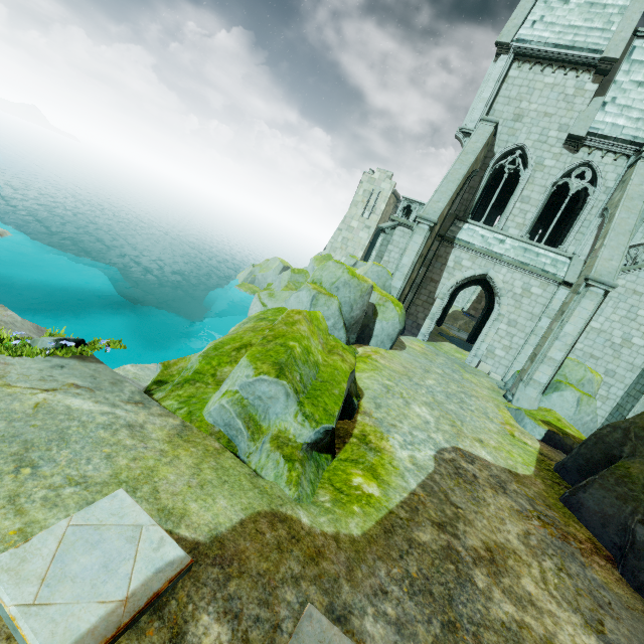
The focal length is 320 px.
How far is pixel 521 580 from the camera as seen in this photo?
4543 mm

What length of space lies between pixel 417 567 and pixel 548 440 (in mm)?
9009

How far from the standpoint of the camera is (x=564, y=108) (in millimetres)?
16078

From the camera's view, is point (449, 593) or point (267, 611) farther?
point (449, 593)

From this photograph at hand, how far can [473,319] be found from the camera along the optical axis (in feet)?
125

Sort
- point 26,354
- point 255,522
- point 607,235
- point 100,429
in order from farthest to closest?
point 607,235
point 26,354
point 100,429
point 255,522

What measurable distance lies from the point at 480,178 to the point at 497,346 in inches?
366

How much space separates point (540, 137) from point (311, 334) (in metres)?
17.9

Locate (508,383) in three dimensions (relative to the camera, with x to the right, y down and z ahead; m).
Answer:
(9.14, 3.03, 15.77)

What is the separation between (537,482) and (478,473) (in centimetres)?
198

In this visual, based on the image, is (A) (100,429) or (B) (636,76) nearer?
(A) (100,429)

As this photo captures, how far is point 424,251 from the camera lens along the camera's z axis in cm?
1536

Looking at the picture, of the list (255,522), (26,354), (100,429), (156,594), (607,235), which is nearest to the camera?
(156,594)

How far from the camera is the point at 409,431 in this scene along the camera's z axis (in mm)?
7430

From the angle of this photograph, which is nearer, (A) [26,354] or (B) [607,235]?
(A) [26,354]

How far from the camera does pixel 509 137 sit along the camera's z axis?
56.1 feet

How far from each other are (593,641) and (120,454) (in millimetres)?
6246

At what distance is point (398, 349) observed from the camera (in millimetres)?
14469

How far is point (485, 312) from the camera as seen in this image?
27.2 meters

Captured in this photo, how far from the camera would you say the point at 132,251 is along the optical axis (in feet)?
252

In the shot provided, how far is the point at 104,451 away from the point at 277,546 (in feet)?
7.10

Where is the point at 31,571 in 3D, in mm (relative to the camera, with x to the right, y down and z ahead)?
(-2058, 1766, 2283)

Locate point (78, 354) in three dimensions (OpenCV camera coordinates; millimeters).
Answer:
(-3868, 521, 5125)
